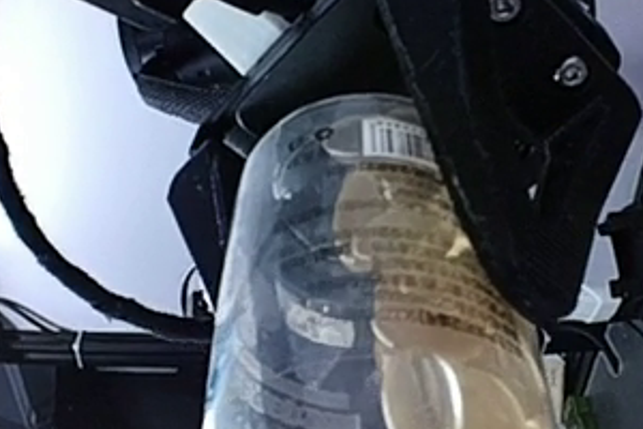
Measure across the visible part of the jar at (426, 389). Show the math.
True size ≈ 4.5 cm
Opposite edges: (209, 396), (545, 386)
Size in pixels = √((545 - 209)² + (396 - 386)²) = 336 px
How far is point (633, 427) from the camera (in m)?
0.751
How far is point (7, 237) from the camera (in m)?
0.701
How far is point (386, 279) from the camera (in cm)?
9.3
